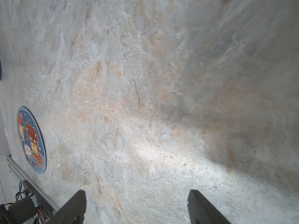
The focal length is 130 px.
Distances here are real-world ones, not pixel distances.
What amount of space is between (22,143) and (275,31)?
586 mm

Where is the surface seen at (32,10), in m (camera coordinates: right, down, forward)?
(-0.210, -0.169, 0.225)

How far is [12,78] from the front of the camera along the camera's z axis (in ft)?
1.11

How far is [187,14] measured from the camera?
0.366ft

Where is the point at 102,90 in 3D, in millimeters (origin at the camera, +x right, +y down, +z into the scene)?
(-63, -26, 172)

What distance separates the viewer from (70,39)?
0.613 feet

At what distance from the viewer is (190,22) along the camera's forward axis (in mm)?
111

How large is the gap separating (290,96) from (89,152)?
233 millimetres

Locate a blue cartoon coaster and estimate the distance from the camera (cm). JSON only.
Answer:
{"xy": [32, 140], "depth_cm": 33.8}

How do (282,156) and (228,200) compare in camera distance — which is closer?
(282,156)

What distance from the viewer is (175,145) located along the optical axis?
0.13m

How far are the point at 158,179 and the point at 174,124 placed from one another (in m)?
0.07

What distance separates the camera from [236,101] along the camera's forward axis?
0.10 m

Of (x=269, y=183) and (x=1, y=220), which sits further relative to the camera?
(x=1, y=220)

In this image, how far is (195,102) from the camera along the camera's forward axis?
0.12 meters

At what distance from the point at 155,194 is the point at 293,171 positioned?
0.12 m

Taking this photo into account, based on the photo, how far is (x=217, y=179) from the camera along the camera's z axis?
0.394 feet

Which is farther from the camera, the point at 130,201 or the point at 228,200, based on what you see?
the point at 130,201
